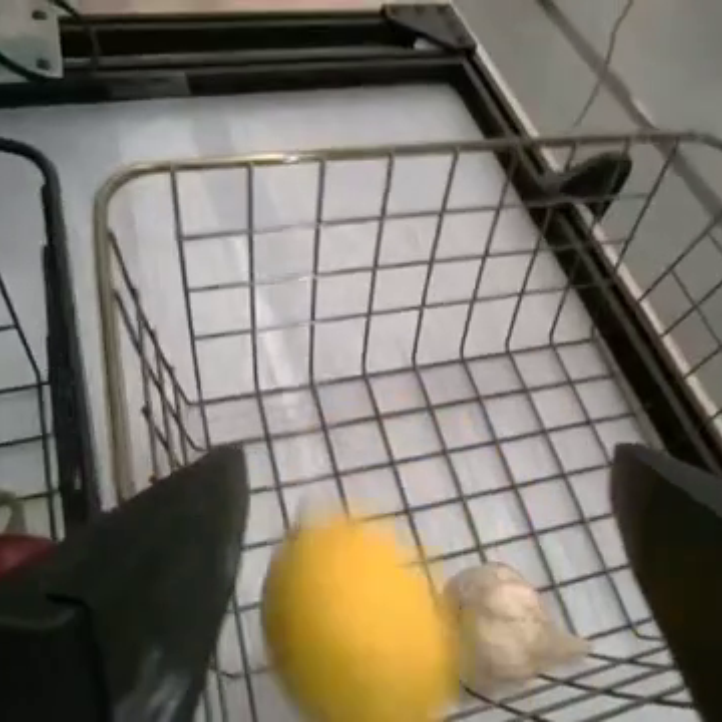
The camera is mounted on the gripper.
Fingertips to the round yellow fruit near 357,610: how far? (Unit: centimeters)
8.0 cm.

